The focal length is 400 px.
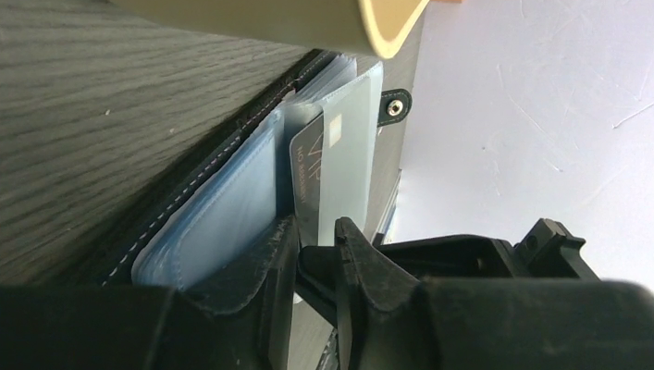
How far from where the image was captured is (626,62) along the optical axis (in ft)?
1.86

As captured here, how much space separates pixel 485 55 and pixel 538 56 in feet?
0.25

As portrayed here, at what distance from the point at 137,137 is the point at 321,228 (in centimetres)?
9.4

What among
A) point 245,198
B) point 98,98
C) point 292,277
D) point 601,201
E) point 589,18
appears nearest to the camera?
point 98,98

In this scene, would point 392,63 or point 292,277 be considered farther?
point 392,63

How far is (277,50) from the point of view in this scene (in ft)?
0.41

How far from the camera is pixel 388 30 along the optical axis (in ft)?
0.20

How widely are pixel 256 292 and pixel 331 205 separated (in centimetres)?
8.5

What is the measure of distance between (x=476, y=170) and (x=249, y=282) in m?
0.66

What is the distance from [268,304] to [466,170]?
0.66m

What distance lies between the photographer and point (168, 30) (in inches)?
2.96

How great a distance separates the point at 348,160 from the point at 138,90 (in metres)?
0.10

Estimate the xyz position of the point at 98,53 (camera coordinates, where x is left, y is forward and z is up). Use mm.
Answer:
(36, 61, 21)

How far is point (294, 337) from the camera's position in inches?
8.73

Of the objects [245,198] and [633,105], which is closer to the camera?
[245,198]

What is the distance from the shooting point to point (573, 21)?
56.8 cm

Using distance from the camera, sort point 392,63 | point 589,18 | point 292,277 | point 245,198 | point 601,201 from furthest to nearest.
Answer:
point 601,201 > point 589,18 > point 392,63 > point 292,277 > point 245,198

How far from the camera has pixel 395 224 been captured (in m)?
0.78

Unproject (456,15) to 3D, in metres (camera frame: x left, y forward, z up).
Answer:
(-0.198, 0.607, 0.260)

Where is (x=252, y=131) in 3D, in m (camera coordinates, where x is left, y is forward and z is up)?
(0.021, 0.109, 0.015)

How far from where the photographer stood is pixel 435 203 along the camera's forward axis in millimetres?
734

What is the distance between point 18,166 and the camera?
5.3 cm
